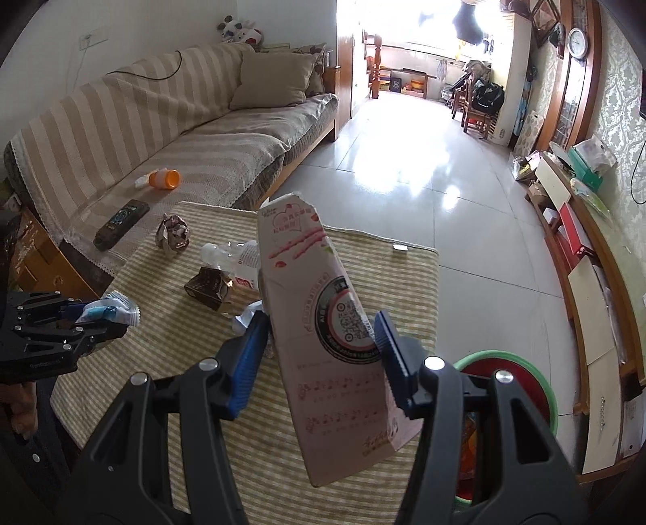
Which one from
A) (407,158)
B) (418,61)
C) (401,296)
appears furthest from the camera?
(418,61)

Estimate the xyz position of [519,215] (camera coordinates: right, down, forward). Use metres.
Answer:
(1.271, -0.239, 1.209)

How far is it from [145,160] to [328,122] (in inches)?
42.64

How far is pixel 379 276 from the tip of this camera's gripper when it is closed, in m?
0.247

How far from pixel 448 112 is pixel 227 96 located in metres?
3.084

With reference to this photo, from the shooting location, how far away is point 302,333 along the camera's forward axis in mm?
107

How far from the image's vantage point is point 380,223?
1.128 meters

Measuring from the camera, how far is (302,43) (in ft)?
4.412

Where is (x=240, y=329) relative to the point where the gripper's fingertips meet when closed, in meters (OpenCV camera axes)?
(-0.090, 0.046, 0.123)

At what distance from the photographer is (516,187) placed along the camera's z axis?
4.792 ft

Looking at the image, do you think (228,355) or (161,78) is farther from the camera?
(161,78)

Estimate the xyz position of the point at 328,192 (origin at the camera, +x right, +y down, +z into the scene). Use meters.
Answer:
(0.035, -0.324, 1.300)

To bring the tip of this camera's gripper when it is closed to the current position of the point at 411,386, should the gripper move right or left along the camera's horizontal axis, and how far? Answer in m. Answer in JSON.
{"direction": "right", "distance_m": 0.029}

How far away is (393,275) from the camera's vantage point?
36.1 centimetres

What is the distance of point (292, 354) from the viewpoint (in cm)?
10.3

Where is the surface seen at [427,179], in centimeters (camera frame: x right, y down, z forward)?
(67.1, -46.5, 142.3)

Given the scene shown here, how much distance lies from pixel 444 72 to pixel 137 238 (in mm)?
4720

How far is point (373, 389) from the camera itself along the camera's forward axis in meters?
0.095

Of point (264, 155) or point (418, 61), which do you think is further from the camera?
point (418, 61)

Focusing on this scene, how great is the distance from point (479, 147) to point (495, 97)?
2.289 feet

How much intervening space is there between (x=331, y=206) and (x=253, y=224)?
0.814 m

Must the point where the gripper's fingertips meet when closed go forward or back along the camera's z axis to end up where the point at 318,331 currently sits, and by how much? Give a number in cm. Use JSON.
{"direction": "back", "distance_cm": 2.2}

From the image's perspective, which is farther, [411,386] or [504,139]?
[504,139]

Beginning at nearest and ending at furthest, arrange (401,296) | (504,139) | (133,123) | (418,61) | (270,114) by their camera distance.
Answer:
1. (401,296)
2. (133,123)
3. (270,114)
4. (504,139)
5. (418,61)

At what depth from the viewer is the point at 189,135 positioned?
3.359 feet

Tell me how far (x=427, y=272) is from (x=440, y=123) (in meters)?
2.781

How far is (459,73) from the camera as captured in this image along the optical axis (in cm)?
292.3
